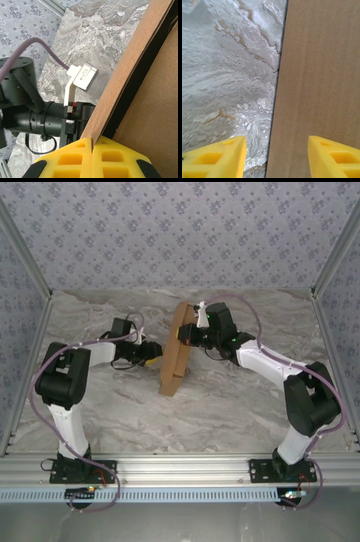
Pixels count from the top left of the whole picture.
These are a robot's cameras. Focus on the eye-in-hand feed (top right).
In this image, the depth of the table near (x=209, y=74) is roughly 0.085 m.
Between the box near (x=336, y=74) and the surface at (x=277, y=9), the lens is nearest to the box near (x=336, y=74).
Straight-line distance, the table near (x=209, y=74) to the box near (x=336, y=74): 0.077 m.
